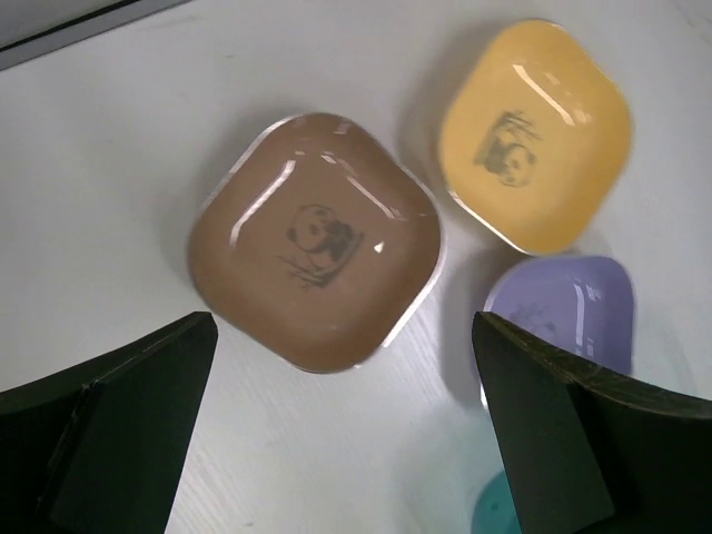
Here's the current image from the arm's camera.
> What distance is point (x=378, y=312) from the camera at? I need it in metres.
0.306 m
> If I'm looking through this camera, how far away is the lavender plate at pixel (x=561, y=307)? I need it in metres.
0.364 m
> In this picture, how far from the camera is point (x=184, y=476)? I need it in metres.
0.297 m
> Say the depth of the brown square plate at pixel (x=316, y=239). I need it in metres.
0.299 m
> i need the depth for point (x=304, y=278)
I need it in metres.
0.300 m
